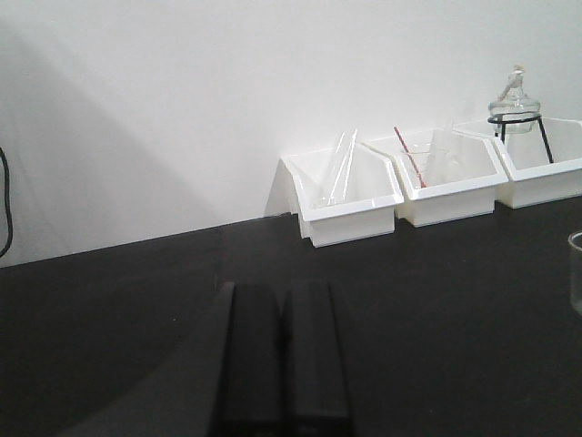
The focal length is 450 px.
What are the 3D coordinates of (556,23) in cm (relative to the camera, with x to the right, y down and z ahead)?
(53.0, -33.7, 87.2)

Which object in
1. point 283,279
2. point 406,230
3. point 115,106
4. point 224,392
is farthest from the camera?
point 115,106

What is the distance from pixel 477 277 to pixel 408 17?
1.715 ft

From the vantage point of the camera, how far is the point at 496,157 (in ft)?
2.302

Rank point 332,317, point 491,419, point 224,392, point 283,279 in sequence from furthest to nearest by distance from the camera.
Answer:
1. point 283,279
2. point 491,419
3. point 332,317
4. point 224,392

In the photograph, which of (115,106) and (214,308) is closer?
(214,308)

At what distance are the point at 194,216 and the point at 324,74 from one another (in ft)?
1.214

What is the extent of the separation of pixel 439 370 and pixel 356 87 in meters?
0.589

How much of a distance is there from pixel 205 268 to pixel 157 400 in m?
0.633

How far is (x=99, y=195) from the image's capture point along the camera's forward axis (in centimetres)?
84.8

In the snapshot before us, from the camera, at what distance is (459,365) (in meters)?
0.392

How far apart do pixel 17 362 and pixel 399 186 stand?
572 mm

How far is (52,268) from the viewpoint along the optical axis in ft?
2.641

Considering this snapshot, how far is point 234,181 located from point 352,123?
0.257 metres

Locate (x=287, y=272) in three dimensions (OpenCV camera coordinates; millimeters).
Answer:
(9, 104, 628)

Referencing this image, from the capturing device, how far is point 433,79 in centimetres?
87.2

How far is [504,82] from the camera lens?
2.920 feet

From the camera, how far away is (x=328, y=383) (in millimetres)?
78

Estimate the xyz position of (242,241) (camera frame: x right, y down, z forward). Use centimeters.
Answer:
(-6.8, 7.6, 78.1)

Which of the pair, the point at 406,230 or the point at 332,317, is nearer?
the point at 332,317

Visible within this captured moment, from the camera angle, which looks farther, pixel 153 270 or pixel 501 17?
pixel 501 17

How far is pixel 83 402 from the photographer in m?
0.429

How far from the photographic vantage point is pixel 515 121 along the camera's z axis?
745 mm
